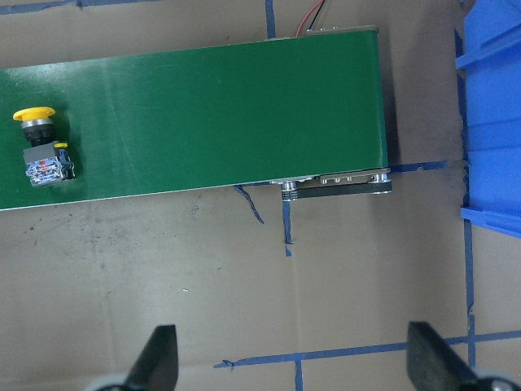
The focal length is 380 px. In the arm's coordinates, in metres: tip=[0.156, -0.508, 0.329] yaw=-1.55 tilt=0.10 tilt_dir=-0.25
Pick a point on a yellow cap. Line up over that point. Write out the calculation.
Yellow cap: at (35, 113)
Where the gripper would land: (265, 236)
Error right in the image ≈ -0.241 m
Error up in the image ≈ 0.145 m
Image right, in the arm's axes = (cos(yaw), sin(yaw)) = (cos(-1.55), sin(-1.55)) = (0.021, -1.000)
Image up, in the arm's axes = (-sin(yaw), cos(yaw)) = (1.000, 0.021)
Move = error right · image right + error up · image up = -0.241 · (0.021, -1.000) + 0.145 · (1.000, 0.021) = (0.140, 0.244) m
Target = tip + move = (0.156, -0.508) + (0.140, 0.244) = (0.296, -0.264) m
Distance to move = √(0.140² + 0.244²) = 0.281 m
Lined up before moving (within 0.02 m)? 0.281 ≥ 0.02, so no
